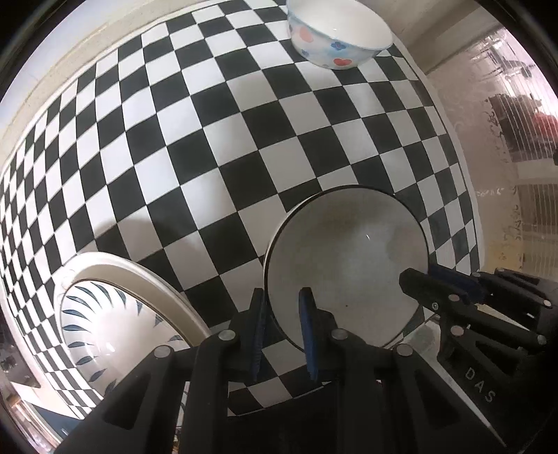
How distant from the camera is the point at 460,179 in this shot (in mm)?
211

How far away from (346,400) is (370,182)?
19.3 centimetres

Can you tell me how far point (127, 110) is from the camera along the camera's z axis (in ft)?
0.496

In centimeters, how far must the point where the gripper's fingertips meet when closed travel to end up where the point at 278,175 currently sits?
10.0

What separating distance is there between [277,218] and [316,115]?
0.107 m

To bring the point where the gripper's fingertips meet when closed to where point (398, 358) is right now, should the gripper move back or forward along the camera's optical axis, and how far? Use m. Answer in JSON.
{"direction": "back", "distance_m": 0.073}

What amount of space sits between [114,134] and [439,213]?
37.9cm

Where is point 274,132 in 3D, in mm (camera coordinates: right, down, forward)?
(-4, -92, 175)

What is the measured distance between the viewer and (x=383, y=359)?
2.37 inches

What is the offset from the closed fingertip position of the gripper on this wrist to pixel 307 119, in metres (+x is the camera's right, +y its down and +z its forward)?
(0.026, -0.144, 0.048)

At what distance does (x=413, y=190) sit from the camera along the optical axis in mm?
202

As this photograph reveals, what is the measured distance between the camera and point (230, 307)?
0.185 meters

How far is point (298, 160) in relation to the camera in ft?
0.591

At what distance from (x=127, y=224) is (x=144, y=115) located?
109 mm

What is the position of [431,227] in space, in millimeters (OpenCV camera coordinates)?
(182, -12, 210)

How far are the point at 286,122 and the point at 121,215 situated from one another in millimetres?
177

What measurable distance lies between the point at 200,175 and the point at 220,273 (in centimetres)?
8.7

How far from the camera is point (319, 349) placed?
6.7cm

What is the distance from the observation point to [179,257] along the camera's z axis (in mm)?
175

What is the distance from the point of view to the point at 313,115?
0.586 feet

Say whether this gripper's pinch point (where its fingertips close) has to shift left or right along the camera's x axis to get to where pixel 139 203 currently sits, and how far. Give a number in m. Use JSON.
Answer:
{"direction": "left", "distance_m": 0.127}

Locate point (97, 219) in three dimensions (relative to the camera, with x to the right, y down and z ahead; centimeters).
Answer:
(-18.1, -1.7, 15.5)

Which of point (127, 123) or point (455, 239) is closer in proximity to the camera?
point (127, 123)
